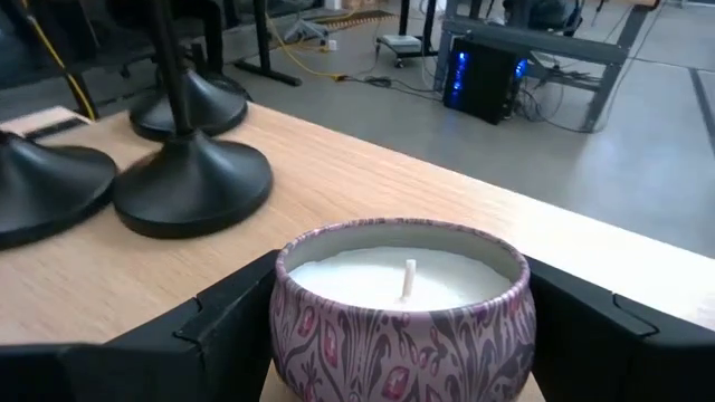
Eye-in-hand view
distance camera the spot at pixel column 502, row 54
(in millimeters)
2250 millimeters
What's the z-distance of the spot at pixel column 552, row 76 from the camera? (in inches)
100.3 inches
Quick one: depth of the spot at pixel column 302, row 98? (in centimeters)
270.3 centimeters
